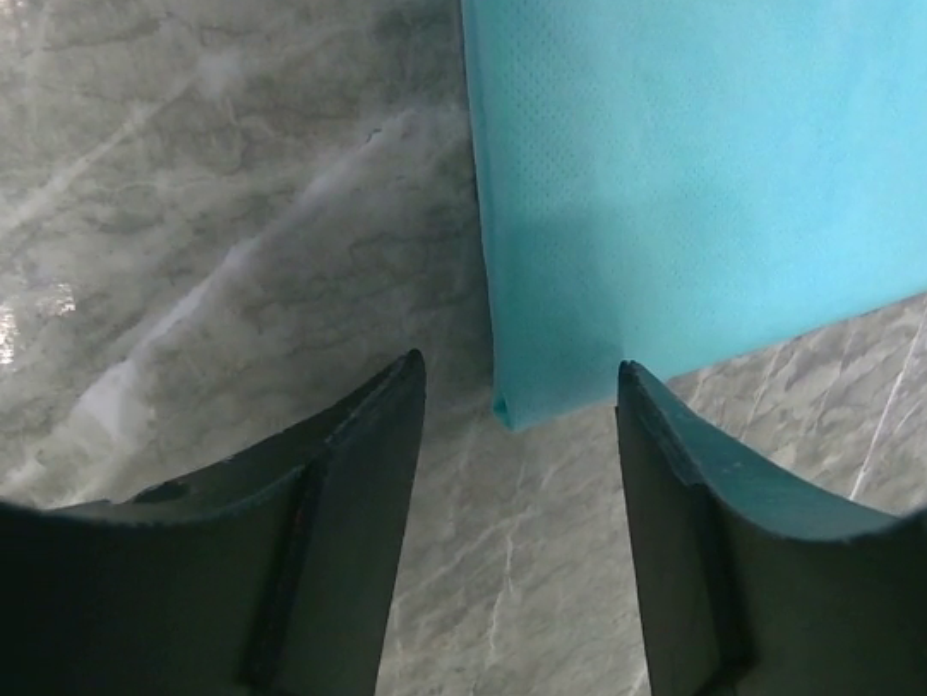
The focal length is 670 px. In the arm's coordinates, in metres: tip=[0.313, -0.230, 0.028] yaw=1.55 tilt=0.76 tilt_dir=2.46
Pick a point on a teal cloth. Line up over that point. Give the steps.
Teal cloth: at (775, 105)
Where the gripper would land: (497, 356)
Offset right in the image: about 0.070 m
Offset up in the image: about 0.056 m
Image right, in the arm's axes = (cos(yaw), sin(yaw)) = (cos(1.55), sin(1.55)) = (0.021, 1.000)
Image up, in the arm's axes = (-sin(yaw), cos(yaw)) = (-1.000, 0.021)
Move = offset right * image right + offset up * image up = 0.070 * (0.021, 1.000) + 0.056 * (-1.000, 0.021) = (-0.055, 0.071) m
Target = tip + move = (0.313, -0.230) + (-0.055, 0.071) = (0.258, -0.159) m
Length of the move = sqrt((-0.055)^2 + 0.071^2) = 0.090 m
Lined up before the move (within 0.02 m)? 0.090 >= 0.02, so no
